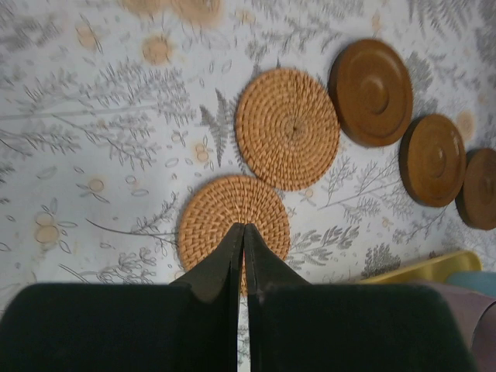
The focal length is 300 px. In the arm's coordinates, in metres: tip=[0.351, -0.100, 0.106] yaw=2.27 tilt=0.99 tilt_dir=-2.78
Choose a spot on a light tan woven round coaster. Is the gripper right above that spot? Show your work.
Light tan woven round coaster: pixel (225, 217)
Going straight down, the gripper lands at: (192, 218)
Error right in the picture ≈ 0.026 m
Error up in the picture ≈ 0.000 m
Picture right, in the arm's axes = (cos(yaw), sin(yaw)) = (cos(2.27), sin(2.27)) = (-0.644, 0.765)
Picture up, in the arm's axes = (-sin(yaw), cos(yaw)) = (-0.765, -0.644)
Move = error right * picture right + error up * picture up = 0.026 * (-0.644, 0.765) + 0.000 * (-0.765, -0.644) = (-0.017, 0.020) m
Target = tip + move = (0.351, -0.100) + (-0.017, 0.020) = (0.334, -0.080) m
Length of the move = sqrt((-0.017)^2 + 0.020^2) = 0.026 m
Lined up (within 0.02 m)? 0.026 >= 0.02, so no
